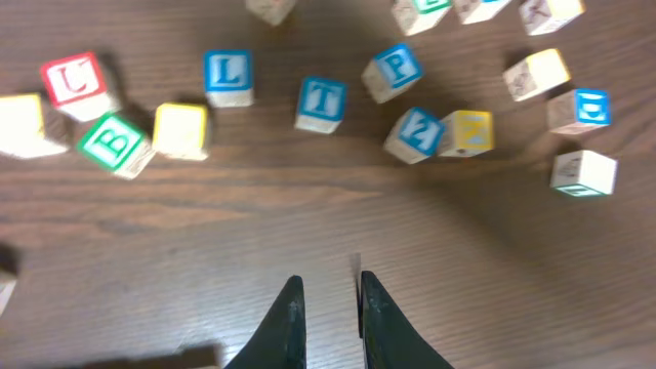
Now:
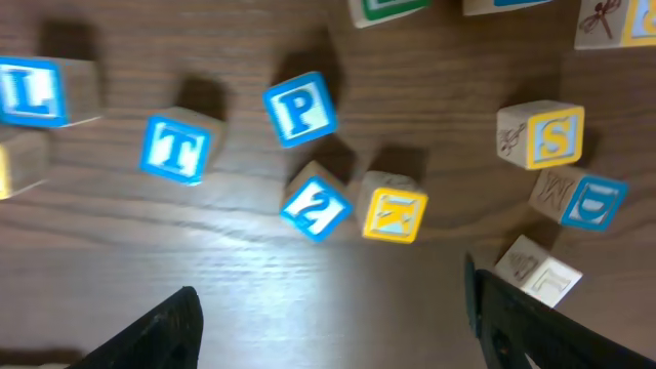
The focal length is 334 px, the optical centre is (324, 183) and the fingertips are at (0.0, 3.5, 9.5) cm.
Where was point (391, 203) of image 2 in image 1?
[468, 120]
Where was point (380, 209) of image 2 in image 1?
[462, 126]
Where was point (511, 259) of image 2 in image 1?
[560, 172]
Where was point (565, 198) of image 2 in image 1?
[571, 107]
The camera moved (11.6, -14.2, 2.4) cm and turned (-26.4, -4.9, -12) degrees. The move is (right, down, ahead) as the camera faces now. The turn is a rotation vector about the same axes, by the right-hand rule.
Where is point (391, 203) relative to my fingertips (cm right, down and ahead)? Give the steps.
Same point in image 1: (468, 120)
Lens distortion: small
Without the rotation = (468, 120) rotated by (26.4, 4.9, 12) degrees = (570, -29)
Parallax in y = -29 − 203 = -232 px
Pixels from centre = -29 − 183 = -212 px
Depth = (focal length × move down − pixels from centre × move ahead) / parallax = (334 × (-14.2) − (-212) × 2.4) / (-232) = (-4742.8 − (-508.8)) / (-232) = -4234 / (-232) = 18.2 cm
Right of the camera = (x − centre x) × depth / focal length = (391 − 324) × 18.2 / 334 = 3.7 cm
Down from the camera = (y − centre y) × depth / focal length = (203 − 183) × 18.2 / 334 = 1.1 cm
From the fingertips = (right, down, depth) − fingertips = (3.7, 1.1, 18.2) − (0.0, 3.5, 9.5) = (3.7, -2.4, 8.7) cm
If I closed now, would that point be between the fingertips? no
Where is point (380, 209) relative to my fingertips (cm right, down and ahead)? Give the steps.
Same point in image 1: (462, 126)
Lens distortion: small
Without the rotation = (462, 126) rotated by (26.4, 4.9, 12) degrees = (558, -21)
Parallax in y = -21 − 209 = -230 px
Pixels from centre = -21 − 183 = -204 px
Depth = (focal length × move down − pixels from centre × move ahead) / parallax = (334 × (-14.2) − (-204) × 2.4) / (-230) = (-4742.8 − (-489.6)) / (-230) = -4253.2 / (-230) = 18.5 cm
Right of the camera = (x − centre x) × depth / focal length = (380 − 324) × 18.5 / 334 = 3.1 cm
Down from the camera = (y − centre y) × depth / focal length = (209 − 183) × 18.5 / 334 = 1.4 cm
From the fingertips = (right, down, depth) − fingertips = (3.1, 1.4, 18.5) − (0.0, 3.5, 9.5) = (3.1, -2.1, 9.0) cm
If I closed now, would that point be between the fingertips? no
